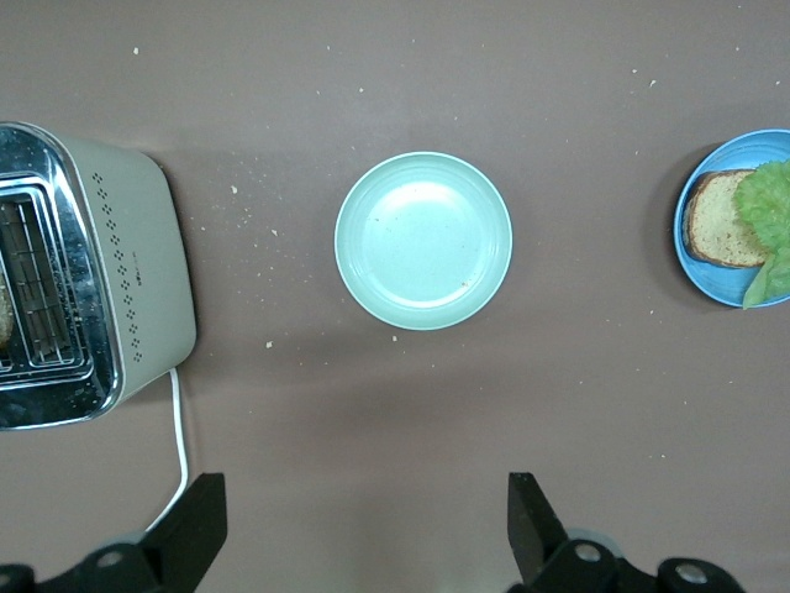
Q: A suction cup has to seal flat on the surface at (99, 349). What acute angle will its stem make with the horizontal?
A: 77°
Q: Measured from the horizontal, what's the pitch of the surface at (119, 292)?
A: 88°
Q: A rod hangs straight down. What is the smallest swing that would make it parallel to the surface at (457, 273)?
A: 87°
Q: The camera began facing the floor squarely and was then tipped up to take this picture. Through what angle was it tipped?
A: 9°
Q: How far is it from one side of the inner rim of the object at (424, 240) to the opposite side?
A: 177 millimeters
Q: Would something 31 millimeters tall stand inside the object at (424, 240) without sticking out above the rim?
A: No
